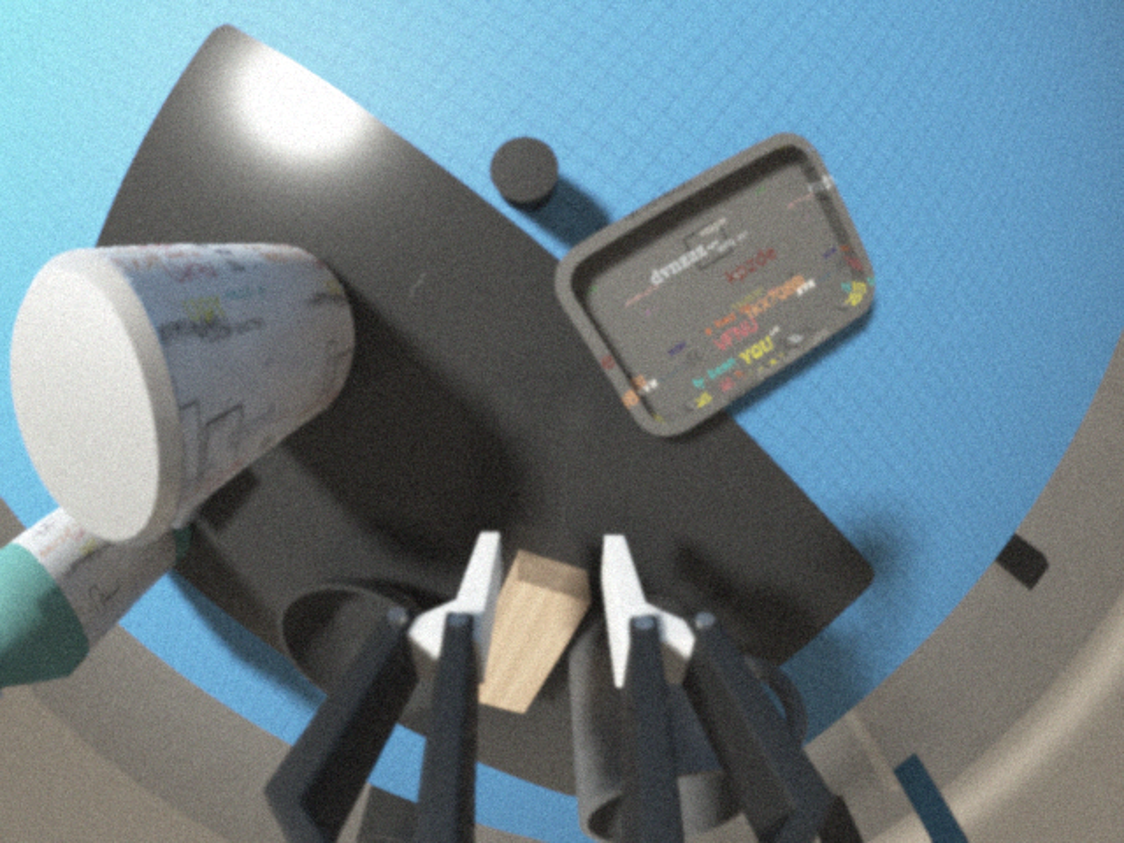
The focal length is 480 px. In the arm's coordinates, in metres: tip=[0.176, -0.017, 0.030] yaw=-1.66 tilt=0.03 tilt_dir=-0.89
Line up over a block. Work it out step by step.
Block: at (531, 627)
Spot straight below the gripper: (550, 483)
Offset right in the picture ~ -0.008 m
Offset up in the picture ~ -0.059 m
Picture right, in the arm's axes = (cos(yaw), sin(yaw)) = (cos(-1.66), sin(-1.66)) = (-0.089, -0.996)
Picture up, in the arm's axes = (-sin(yaw), cos(yaw)) = (0.996, -0.089)
Move = offset right * picture right + offset up * picture up = -0.008 * (-0.089, -0.996) + (-0.059) * (0.996, -0.089) = (-0.058, 0.013) m
Goal = tip + move = (0.176, -0.017) + (-0.058, 0.013) = (0.118, -0.004) m
Length of the move = sqrt((-0.058)**2 + 0.013**2) = 0.059 m
Lined up before the move (within 0.02 m)? 0.059 >= 0.02, so no
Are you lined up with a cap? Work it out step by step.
Cap: at (525, 172)
Spot straight below the gripper: (550, 483)
Offset right in the picture ~ -0.010 m
Offset up in the picture ~ 0.117 m
Picture right, in the arm's axes = (cos(yaw), sin(yaw)) = (cos(-1.66), sin(-1.66)) = (-0.089, -0.996)
Picture up, in the arm's axes = (-sin(yaw), cos(yaw)) = (0.996, -0.089)
Move = offset right * picture right + offset up * picture up = -0.010 * (-0.089, -0.996) + 0.117 * (0.996, -0.089) = (0.117, 0.000) m
Goal = tip + move = (0.176, -0.017) + (0.117, 0.000) = (0.293, -0.017) m
Length of the move = sqrt(0.117**2 + 0.000**2) = 0.117 m
Lined up (within 0.02 m)? 0.117 >= 0.02, so no
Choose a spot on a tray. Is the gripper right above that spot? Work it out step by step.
Tray: at (719, 283)
Spot straight below the gripper: (550, 483)
Offset right in the picture ~ 0.063 m
Offset up in the picture ~ 0.084 m
Picture right, in the arm's axes = (cos(yaw), sin(yaw)) = (cos(-1.66), sin(-1.66)) = (-0.089, -0.996)
Picture up, in the arm's axes = (-sin(yaw), cos(yaw)) = (0.996, -0.089)
Move = offset right * picture right + offset up * picture up = 0.063 * (-0.089, -0.996) + 0.084 * (0.996, -0.089) = (0.078, -0.070) m
Goal = tip + move = (0.176, -0.017) + (0.078, -0.070) = (0.254, -0.087) m
Length of the move = sqrt(0.078**2 + (-0.070)**2) = 0.105 m
Lined up (within 0.02 m)? 0.105 >= 0.02, so no
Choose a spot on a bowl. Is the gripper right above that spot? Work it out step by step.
Bowl: at (339, 629)
Spot straight below the gripper: (550, 483)
Offset right in the picture ~ -0.110 m
Offset up in the picture ~ -0.087 m
Picture right, in the arm's axes = (cos(yaw), sin(yaw)) = (cos(-1.66), sin(-1.66)) = (-0.089, -0.996)
Picture up, in the arm's axes = (-sin(yaw), cos(yaw)) = (0.996, -0.089)
Move = offset right * picture right + offset up * picture up = -0.110 * (-0.089, -0.996) + (-0.087) * (0.996, -0.089) = (-0.077, 0.117) m
Goal = tip + move = (0.176, -0.017) + (-0.077, 0.117) = (0.099, 0.100) m
Length of the move = sqrt((-0.077)**2 + 0.117**2) = 0.140 m
Lined up (within 0.02 m)? 0.140 >= 0.02, so no
